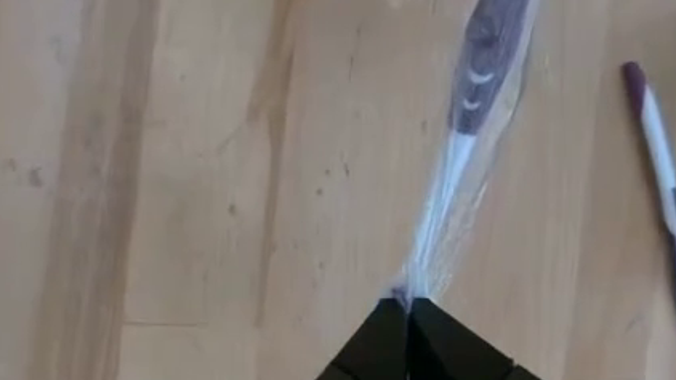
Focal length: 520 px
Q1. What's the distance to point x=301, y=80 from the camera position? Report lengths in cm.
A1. 19.0

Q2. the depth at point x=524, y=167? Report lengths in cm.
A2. 21.9

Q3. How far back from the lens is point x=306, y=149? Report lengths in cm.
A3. 19.1

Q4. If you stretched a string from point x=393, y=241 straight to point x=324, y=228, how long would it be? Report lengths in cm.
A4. 2.8

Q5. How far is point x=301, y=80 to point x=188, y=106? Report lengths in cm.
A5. 4.1

